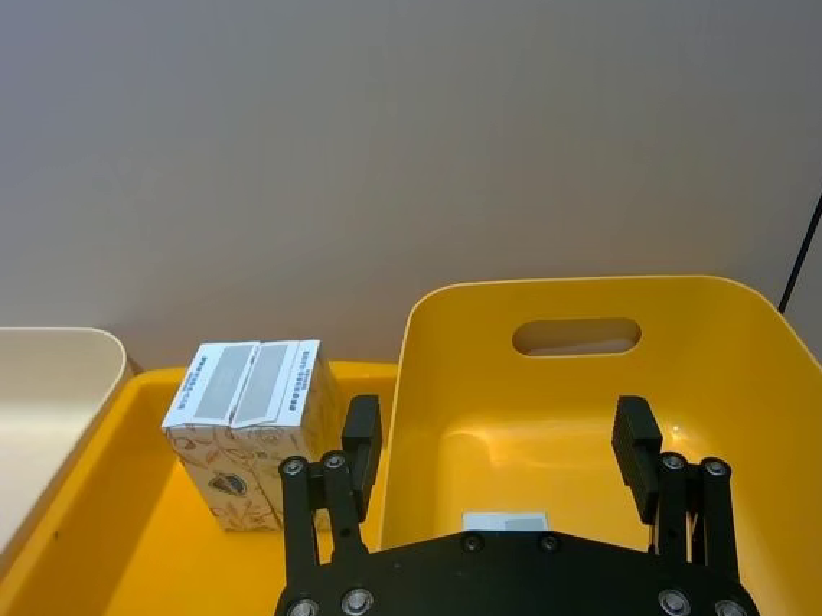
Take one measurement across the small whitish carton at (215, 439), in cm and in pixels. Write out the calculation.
Actual span ≈ 11.0 cm
Endpoints: (204, 344), (226, 528)
Span in pixels = sqrt((226 - 204)^2 + (528 - 344)^2) = 185 px
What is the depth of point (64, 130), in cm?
29.2
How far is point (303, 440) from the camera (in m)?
0.277
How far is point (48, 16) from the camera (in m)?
0.258
